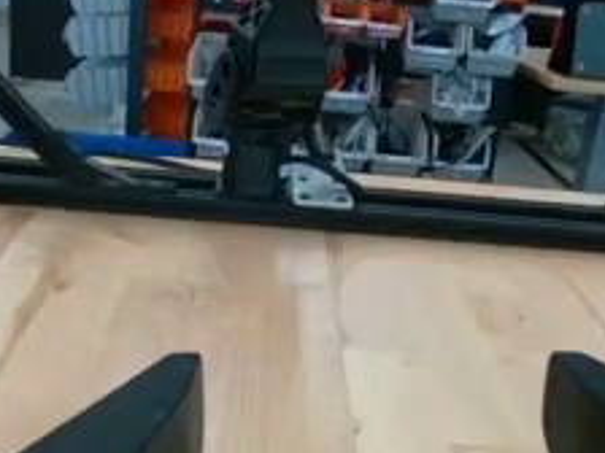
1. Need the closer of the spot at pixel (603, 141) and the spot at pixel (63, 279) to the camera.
spot at pixel (63, 279)
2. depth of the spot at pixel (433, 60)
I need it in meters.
2.46
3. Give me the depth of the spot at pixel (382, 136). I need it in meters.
2.60
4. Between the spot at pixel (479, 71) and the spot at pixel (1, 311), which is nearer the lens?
spot at pixel (1, 311)
